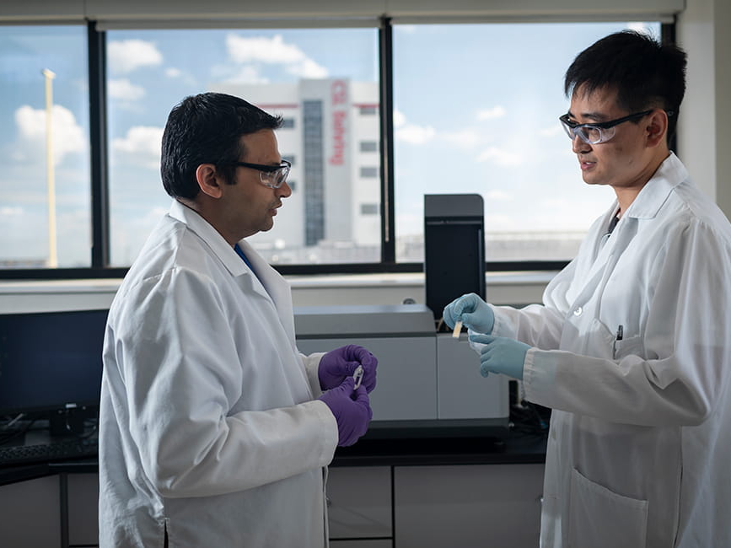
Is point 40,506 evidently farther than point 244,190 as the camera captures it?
Yes

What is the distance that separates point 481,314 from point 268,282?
543 mm

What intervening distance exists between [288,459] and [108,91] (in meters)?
2.73

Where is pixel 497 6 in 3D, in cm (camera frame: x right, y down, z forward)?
(65, -132, 275)

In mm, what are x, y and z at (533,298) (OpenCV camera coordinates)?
(830, 119, 2759)

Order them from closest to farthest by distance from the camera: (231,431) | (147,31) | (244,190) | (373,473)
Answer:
(231,431)
(244,190)
(373,473)
(147,31)

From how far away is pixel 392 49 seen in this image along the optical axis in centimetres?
289

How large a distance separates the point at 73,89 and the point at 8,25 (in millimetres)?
431

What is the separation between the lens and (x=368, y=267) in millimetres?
2954

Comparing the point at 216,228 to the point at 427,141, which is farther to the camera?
the point at 427,141

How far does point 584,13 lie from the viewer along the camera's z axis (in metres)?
2.80

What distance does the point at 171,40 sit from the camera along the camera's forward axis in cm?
295

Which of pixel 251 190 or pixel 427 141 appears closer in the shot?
pixel 251 190

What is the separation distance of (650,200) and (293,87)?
2.27m

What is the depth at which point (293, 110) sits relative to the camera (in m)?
3.00

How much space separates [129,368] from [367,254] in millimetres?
2177

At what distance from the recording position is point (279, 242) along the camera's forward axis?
3.03 meters

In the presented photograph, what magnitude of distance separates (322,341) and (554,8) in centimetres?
214

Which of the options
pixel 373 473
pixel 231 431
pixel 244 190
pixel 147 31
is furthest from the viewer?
pixel 147 31

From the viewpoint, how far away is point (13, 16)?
278cm

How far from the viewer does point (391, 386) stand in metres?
1.61

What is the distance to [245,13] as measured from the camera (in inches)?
108

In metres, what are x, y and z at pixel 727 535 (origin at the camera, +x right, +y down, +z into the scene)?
(0.68, 0.49, 1.04)
